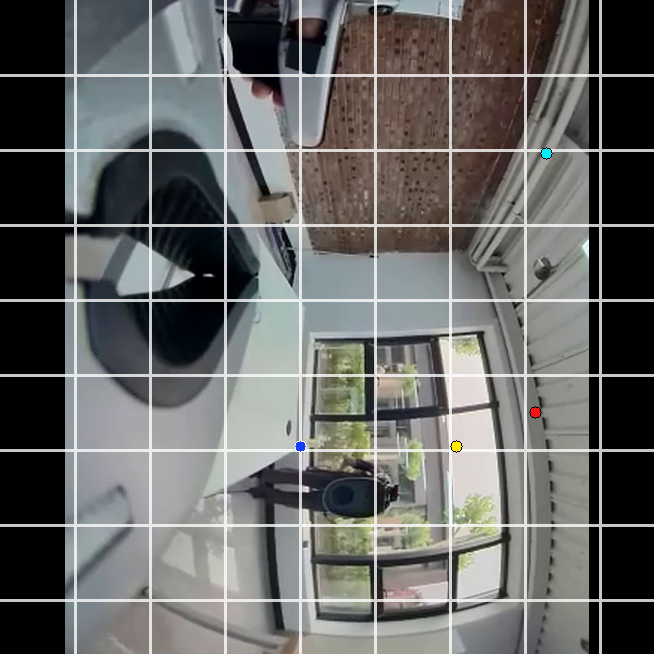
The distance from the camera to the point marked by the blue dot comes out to 2.35 meters.
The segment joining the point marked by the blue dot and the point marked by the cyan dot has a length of 3.54 meters.
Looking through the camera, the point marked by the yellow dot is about 2.30 meters away.
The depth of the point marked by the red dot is 1.83 meters.
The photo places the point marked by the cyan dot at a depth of 0.89 meters.
